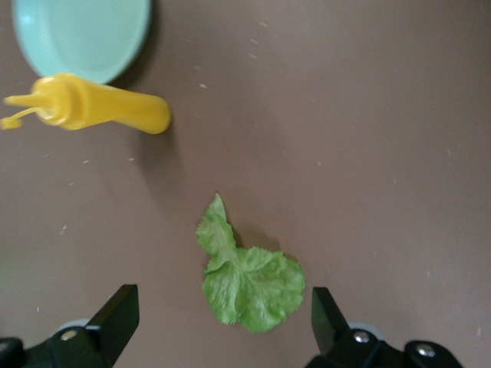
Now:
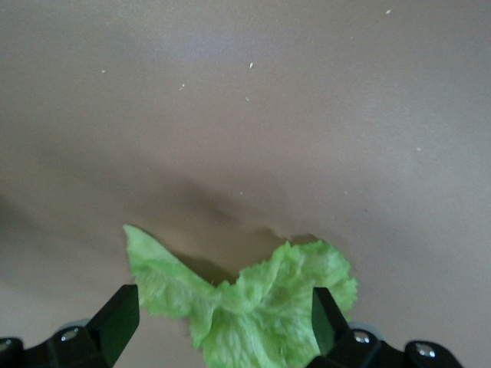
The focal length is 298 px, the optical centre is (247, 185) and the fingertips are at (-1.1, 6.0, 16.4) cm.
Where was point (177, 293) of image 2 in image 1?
[216, 240]
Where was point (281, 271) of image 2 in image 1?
[270, 264]
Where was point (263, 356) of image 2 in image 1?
[232, 300]
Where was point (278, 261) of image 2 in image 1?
[272, 257]
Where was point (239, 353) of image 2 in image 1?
[223, 289]
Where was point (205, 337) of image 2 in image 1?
[213, 271]
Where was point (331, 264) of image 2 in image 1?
[295, 279]
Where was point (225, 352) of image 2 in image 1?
[217, 284]
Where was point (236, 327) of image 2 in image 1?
[230, 277]
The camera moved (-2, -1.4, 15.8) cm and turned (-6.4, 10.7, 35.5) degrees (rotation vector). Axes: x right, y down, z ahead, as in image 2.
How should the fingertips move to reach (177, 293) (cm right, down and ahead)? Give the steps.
Match in image 1: (216, 240)
Lens distortion: small
Without the rotation = (216, 240) rotated by (6.4, -10.7, -35.5) degrees = (191, 234)
Shift in y = 234 - 293 = -59 px
Pixels from centre = 234 - 185 = 49 px
Depth = (focal length · move down - pixels from centre · move ahead) / shift = (298 · (-1.4) - 49 · 15.8) / (-59) = (-417.2 - 774.2) / (-59) = -1191.4 / (-59) = 20.2 cm
Right of the camera = (x - centre x) · depth / focal length = (177 - 247) · 20.2 / 298 = -4.7 cm
Down from the camera = (y - centre y) · depth / focal length = (293 - 185) · 20.2 / 298 = 7.3 cm
From the fingertips = (right, down, depth) - fingertips = (-4.7, 7.3, 20.2) - (-1.1, 6.0, 16.4) = (-3.6, 1.3, 3.8) cm
Between the fingers? no
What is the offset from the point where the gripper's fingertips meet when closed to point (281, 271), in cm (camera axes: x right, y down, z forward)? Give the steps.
Match in image 1: (270, 264)
Lens distortion: small
Without the rotation = (270, 264) rotated by (6.4, -10.7, -35.5) degrees = (248, 220)
Shift in y = 220 - 271 = -51 px
Pixels from centre = 220 - 185 = 35 px
Depth = (focal length · move down - pixels from centre · move ahead) / shift = (298 · (-1.4) - 35 · 15.8) / (-51) = (-417.2 - 553) / (-51) = -970.2 / (-51) = 19.0 cm
Right of the camera = (x - centre x) · depth / focal length = (281 - 247) · 19.0 / 298 = 2.2 cm
Down from the camera = (y - centre y) · depth / focal length = (271 - 185) · 19.0 / 298 = 5.5 cm
From the fingertips = (right, down, depth) - fingertips = (2.2, 5.5, 19.0) - (-1.1, 6.0, 16.4) = (3.3, -0.5, 2.6) cm
Between the fingers? no
